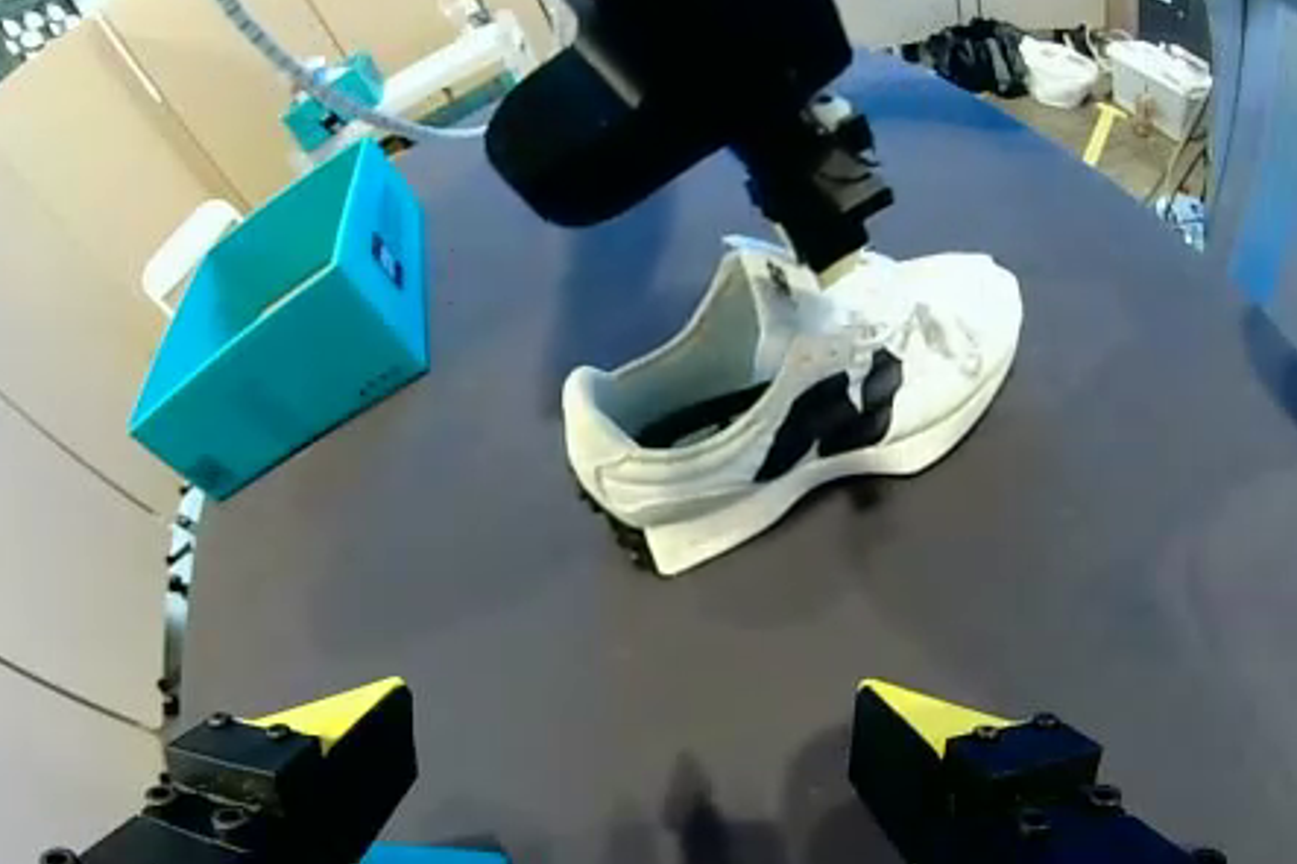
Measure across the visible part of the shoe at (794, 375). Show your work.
Physical size ≈ 13.8 cm
Edge pixels: (737, 241), (838, 479)
Size in the image = √((838 - 737)² + (479 - 241)²) = 259 px
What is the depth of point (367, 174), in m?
0.592
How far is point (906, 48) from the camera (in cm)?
198.9
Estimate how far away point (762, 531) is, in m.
0.345
